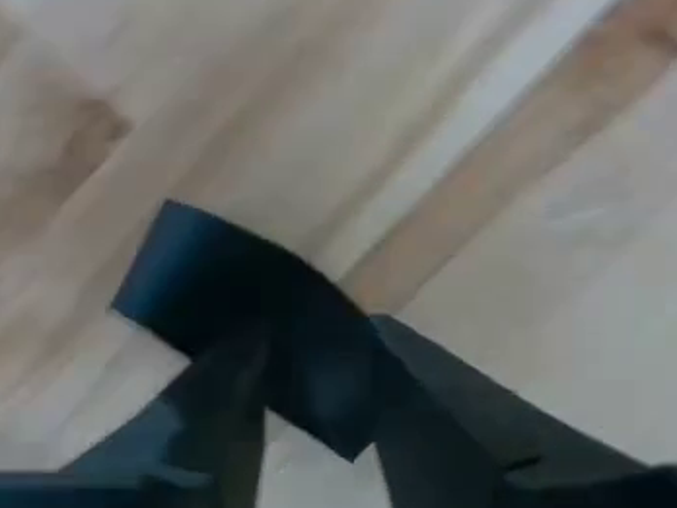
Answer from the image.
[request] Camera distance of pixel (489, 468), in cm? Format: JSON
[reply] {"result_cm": 6.4}
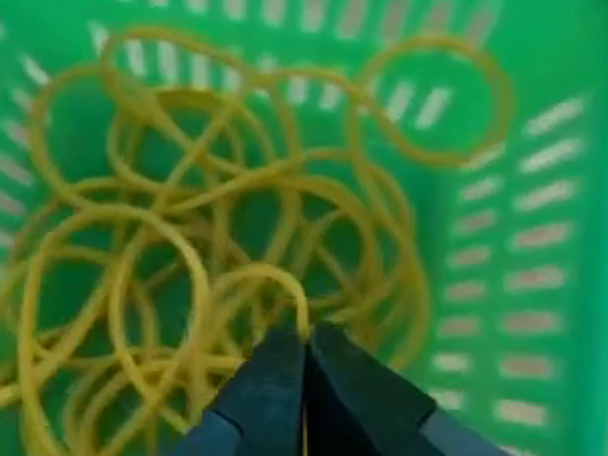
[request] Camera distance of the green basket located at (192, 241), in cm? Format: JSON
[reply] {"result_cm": 13.5}
